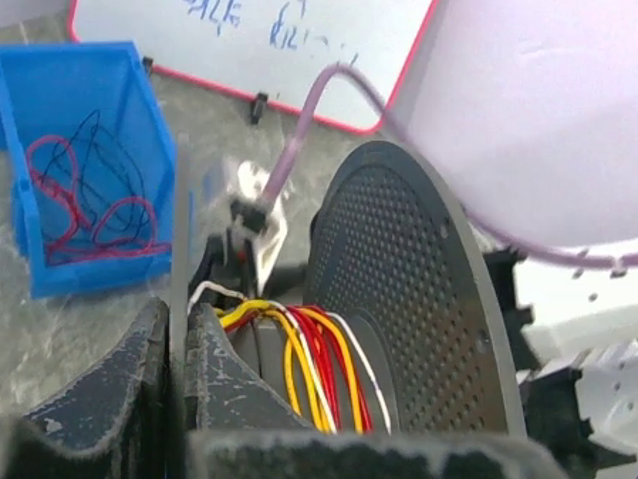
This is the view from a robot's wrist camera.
Order the surface at (x=236, y=128) and the surface at (x=220, y=343) by distance to the camera: which is closest?
Answer:
surface at (x=220, y=343)
What's the z-distance of the surface at (x=439, y=329) from the camera? Give it in metres.
Answer:
0.156
Give me the depth of the surface at (x=211, y=142). Give it in metres.
Answer:
0.749
Checking: how far is the surface at (x=547, y=221) from my camera right now? Give it in metres.
Answer:
0.866
How far into the scene is the surface at (x=144, y=176), counting from the camera? Give it in metres.
Answer:
0.631
Measure the surface at (x=144, y=176) to the surface at (x=439, y=329), straight line. Give it in metres.
Answer:
0.528
What is the depth value of the surface at (x=97, y=277)? Give it in metres.
Answer:
0.545
